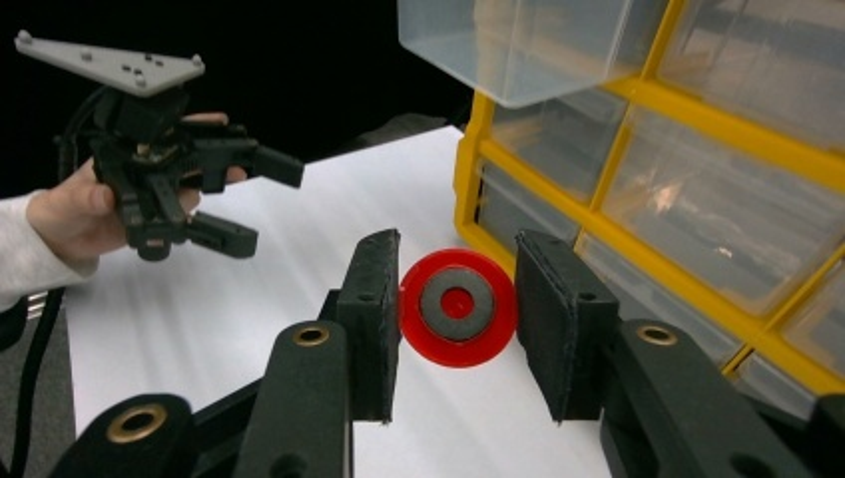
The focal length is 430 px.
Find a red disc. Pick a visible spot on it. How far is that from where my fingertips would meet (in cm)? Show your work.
Where the fingertips would meet: at (456, 263), depth: about 11.2 cm
Red disc: at (449, 353), depth: about 9.8 cm
Forward = object depth - fingertip depth = 9.8 - 11.2 = -1.4 cm
Right of the fingertips: about -0.3 cm
Down from the fingertips: about 1.9 cm
Distance = sqrt(forward^2 + right^2 + down^2) = sqrt((-1.4)^2 + (-0.3)^2 + 1.9^2) = 2.4 cm
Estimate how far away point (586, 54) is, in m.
0.22
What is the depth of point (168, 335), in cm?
35.0
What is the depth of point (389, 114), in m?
1.69
